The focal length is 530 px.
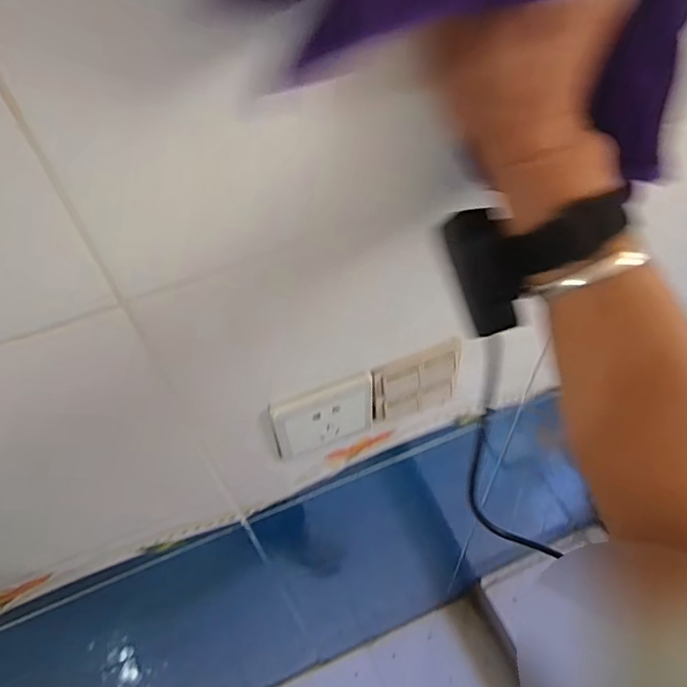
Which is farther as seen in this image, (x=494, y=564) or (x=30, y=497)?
(x=494, y=564)

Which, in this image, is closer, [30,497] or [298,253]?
[298,253]

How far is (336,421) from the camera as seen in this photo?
44.9 cm

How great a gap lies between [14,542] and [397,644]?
1151 mm

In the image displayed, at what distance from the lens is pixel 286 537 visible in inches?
54.10

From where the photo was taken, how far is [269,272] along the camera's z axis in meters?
0.335

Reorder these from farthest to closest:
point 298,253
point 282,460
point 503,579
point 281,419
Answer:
point 503,579 → point 282,460 → point 281,419 → point 298,253

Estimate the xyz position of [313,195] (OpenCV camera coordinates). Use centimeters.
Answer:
(-1.7, -8.2, 29.8)

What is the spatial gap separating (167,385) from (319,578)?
3.821 ft

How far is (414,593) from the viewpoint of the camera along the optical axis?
4.451 ft

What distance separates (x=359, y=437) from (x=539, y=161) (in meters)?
0.309

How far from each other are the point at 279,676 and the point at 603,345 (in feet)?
4.401

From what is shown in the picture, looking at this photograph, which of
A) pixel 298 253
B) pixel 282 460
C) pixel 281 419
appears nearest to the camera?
pixel 298 253

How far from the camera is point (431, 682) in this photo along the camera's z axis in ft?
4.187

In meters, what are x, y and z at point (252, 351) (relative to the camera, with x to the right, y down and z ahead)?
(-0.064, 0.006, 0.374)

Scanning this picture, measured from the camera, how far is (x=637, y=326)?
0.255m

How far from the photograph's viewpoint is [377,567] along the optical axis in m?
1.369

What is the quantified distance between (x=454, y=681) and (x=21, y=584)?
1.157m

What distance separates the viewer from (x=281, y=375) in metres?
0.398

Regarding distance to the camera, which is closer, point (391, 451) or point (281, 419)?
point (281, 419)

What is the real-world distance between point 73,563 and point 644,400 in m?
0.462

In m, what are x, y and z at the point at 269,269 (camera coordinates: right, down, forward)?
(-0.046, -0.046, 0.333)

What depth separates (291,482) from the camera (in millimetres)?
519
